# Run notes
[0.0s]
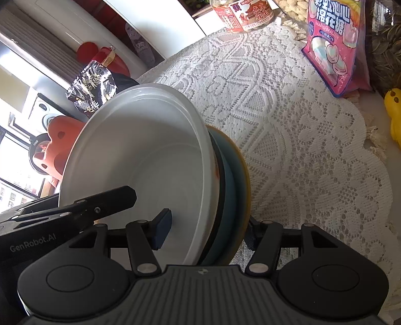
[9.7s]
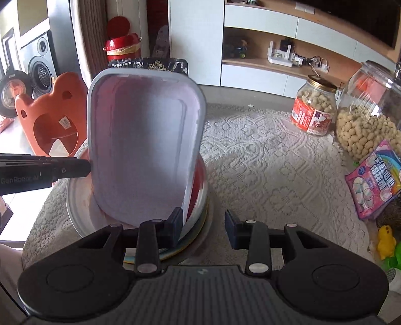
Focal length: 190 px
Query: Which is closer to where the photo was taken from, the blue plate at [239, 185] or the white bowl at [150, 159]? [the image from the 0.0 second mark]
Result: the blue plate
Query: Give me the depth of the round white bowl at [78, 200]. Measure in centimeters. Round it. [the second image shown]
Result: 17 cm
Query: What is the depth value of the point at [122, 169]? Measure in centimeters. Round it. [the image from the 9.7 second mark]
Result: 16 cm
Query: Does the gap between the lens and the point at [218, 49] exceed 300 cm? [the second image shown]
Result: no
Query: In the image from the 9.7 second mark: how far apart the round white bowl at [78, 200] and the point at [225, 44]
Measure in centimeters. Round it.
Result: 171 cm
